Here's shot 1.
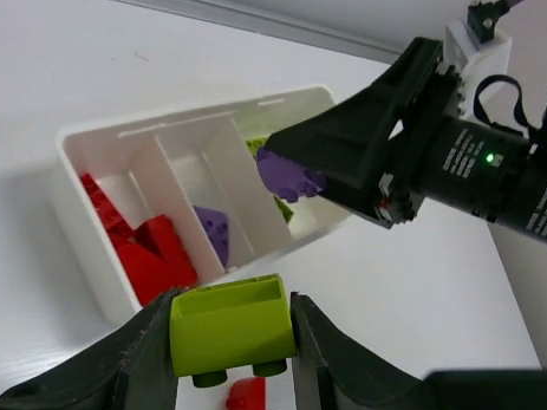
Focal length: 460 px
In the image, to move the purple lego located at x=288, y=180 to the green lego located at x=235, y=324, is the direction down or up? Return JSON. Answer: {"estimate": "down"}
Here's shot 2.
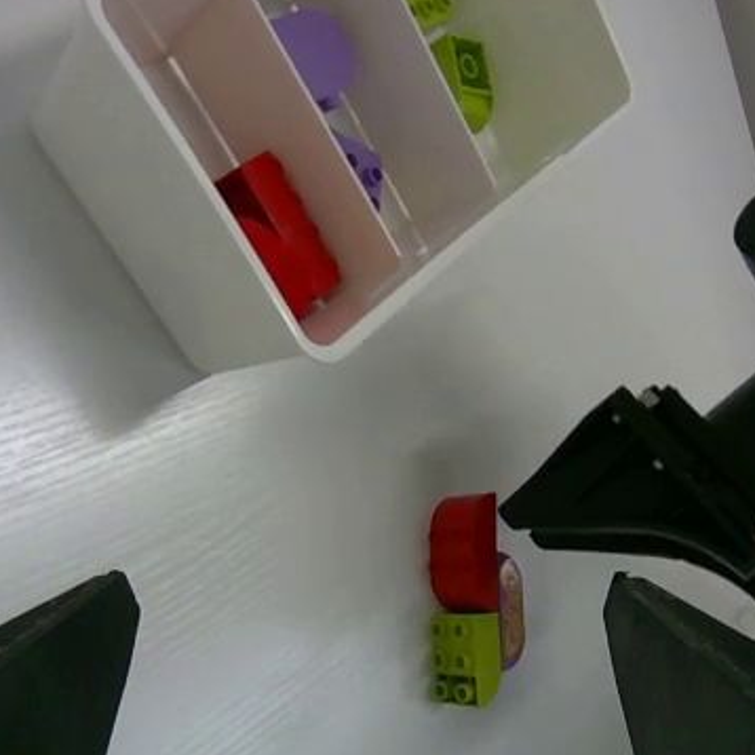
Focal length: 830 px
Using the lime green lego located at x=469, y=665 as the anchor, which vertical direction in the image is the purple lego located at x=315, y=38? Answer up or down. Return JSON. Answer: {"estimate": "up"}
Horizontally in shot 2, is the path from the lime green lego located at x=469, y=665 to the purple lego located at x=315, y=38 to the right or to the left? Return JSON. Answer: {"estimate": "left"}
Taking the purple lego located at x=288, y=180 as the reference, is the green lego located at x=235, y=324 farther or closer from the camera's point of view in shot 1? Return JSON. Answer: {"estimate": "closer"}
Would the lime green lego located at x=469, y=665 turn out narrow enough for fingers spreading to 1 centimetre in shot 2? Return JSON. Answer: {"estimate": false}
